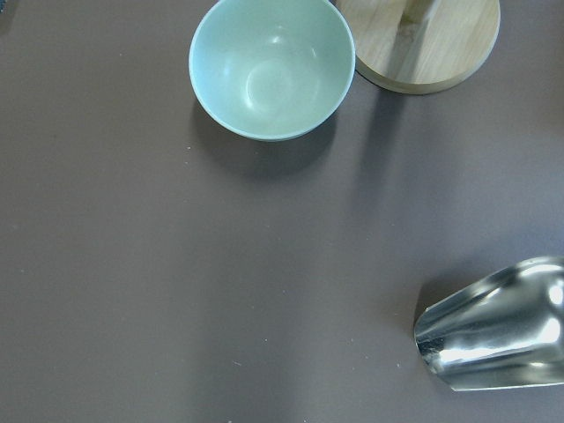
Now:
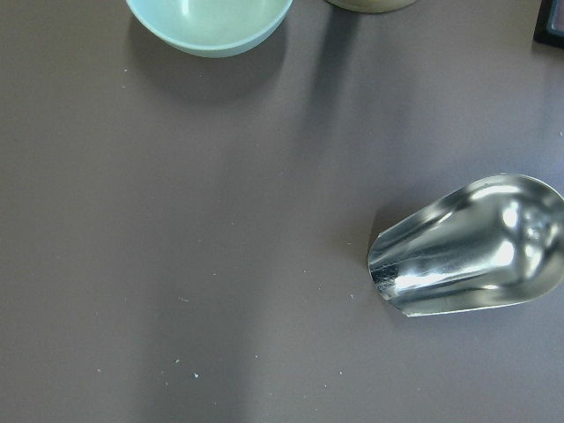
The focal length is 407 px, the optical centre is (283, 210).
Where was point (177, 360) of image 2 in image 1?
[229, 421]
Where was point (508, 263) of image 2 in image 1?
[555, 341]
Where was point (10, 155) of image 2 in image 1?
[83, 223]
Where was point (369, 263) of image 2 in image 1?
[416, 334]
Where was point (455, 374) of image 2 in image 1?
out of view
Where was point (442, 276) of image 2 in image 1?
[489, 351]
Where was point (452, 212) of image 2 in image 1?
[500, 288]
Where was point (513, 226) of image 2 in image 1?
[559, 303]
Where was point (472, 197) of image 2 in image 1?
[520, 275]
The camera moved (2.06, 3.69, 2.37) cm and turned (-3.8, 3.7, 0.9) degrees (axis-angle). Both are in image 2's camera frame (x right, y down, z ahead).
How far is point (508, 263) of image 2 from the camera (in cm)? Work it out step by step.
In image 1: (555, 341)
Lens distortion: small
Without the rotation = (555, 341) rotated by (3.8, -3.7, -0.9) degrees = (516, 303)
Parallax in y = 303 - 263 = 40 px
Pixels from centre = 303 - 210 = 93 px
Depth = (focal length * move down - pixels from centre * move ahead) / parallax = (407 * 3.69 - 93 * 2.37) / 40 = (1501.83 - 220.41) / 40 = 1281.42 / 40 = 32.0 cm
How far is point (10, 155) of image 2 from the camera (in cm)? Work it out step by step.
In image 1: (83, 223)
Lens distortion: small
Without the rotation = (83, 223) rotated by (3.8, -3.7, -0.9) degrees = (49, 199)
Parallax in y = 199 - 155 = 44 px
Pixels from centre = 199 - 210 = -11 px
Depth = (focal length * move down - pixels from centre * move ahead) / parallax = (407 * 3.69 - (-11) * 2.37) / 44 = (1501.83 - (-26.07)) / 44 = 1527.9 / 44 = 34.7 cm
